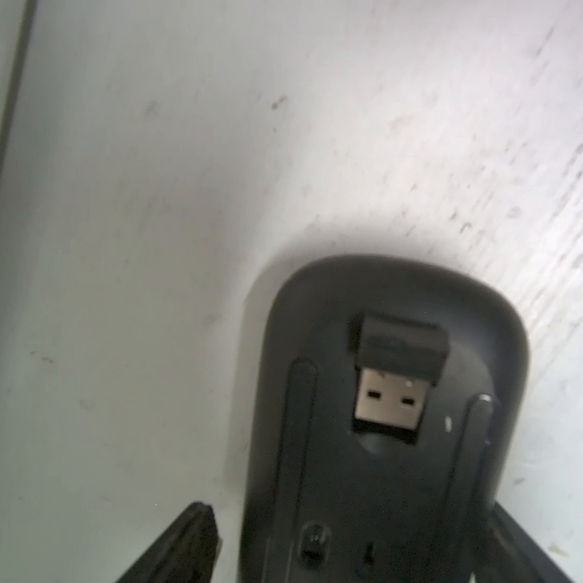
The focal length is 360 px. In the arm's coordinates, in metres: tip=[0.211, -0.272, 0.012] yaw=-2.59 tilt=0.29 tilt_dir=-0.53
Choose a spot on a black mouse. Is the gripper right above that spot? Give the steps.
Black mouse: at (385, 498)
Spot straight below the gripper: (344, 517)
Offset right in the image: about 0.011 m
Offset up in the image: about 0.019 m
Image right, in the arm's axes = (cos(yaw), sin(yaw)) = (cos(-2.59), sin(-2.59)) = (-0.852, -0.524)
Image up, in the arm's axes = (-sin(yaw), cos(yaw)) = (0.524, -0.852)
Move = offset right * image right + offset up * image up = 0.011 * (-0.852, -0.524) + 0.019 * (0.524, -0.852) = (0.001, -0.022) m
Goal = tip + move = (0.211, -0.272) + (0.001, -0.022) = (0.212, -0.294) m
Distance to move = sqrt(0.001^2 + (-0.022)^2) = 0.022 m
Lined up (within 0.02 m)? 0.022 >= 0.02, so no
